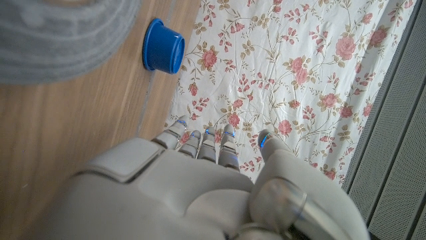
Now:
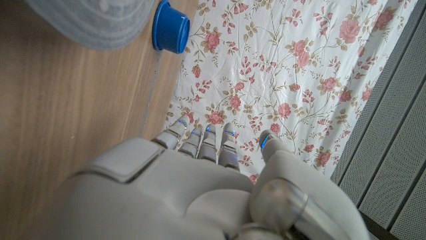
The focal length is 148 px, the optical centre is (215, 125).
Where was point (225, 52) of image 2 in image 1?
[222, 70]
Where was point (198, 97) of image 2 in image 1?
[194, 115]
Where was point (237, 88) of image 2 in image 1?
[236, 105]
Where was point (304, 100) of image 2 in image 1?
[305, 116]
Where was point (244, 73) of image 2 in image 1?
[242, 91]
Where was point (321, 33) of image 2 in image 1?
[318, 51]
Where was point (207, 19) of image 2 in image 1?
[203, 38]
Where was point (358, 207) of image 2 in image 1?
[367, 228]
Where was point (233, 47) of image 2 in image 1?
[231, 64]
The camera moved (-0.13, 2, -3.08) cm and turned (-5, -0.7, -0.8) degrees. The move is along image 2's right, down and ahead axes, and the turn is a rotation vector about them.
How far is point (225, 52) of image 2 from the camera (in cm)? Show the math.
Match in image 1: (222, 70)
Lens distortion: small, but non-square pixels can throw off triangulation
Estimated depth ≈ 59.4 cm
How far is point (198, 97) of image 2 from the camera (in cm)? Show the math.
Match in image 1: (194, 115)
Lens distortion: small
Without the rotation = (194, 115) rotated by (5, 0.7, 0.8) degrees = (196, 102)
Disparity in y = 102 - 97 = 5 px, too small to triangulate
Estimated depth ≈ 62.3 cm
